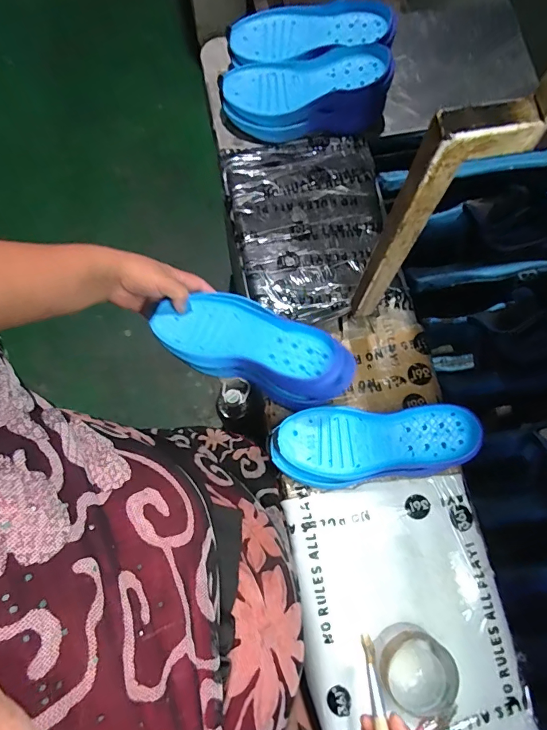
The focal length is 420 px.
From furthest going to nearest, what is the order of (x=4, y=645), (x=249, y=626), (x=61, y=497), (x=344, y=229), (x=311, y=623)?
(x=344, y=229) → (x=311, y=623) → (x=249, y=626) → (x=61, y=497) → (x=4, y=645)

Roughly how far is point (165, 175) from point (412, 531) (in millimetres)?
1665

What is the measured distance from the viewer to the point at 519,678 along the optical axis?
0.485 m

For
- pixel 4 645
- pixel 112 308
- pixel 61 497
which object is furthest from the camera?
pixel 112 308

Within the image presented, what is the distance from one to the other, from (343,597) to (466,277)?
53.5 centimetres

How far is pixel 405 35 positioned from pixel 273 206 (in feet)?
1.344

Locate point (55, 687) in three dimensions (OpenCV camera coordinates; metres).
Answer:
(-0.095, 0.141, 0.168)

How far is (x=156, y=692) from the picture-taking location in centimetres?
20.6

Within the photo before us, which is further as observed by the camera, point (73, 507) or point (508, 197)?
point (508, 197)

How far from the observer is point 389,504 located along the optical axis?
1.782 feet

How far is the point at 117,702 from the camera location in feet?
0.612

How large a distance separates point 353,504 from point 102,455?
0.381 m

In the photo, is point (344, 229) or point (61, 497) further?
point (344, 229)

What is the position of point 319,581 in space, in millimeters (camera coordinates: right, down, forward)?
(58, 277, 510)

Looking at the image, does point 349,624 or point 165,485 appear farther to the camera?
point 349,624

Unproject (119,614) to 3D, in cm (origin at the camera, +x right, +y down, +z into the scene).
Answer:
(-7.8, 12.7, 20.1)

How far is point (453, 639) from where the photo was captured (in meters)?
0.502

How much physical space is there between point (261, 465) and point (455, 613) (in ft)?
1.028

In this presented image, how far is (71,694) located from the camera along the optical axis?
173 mm

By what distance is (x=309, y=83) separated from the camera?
70.2 cm

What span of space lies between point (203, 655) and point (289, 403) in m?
0.367

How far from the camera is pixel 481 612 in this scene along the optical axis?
0.505 m

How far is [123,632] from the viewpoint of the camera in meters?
0.199
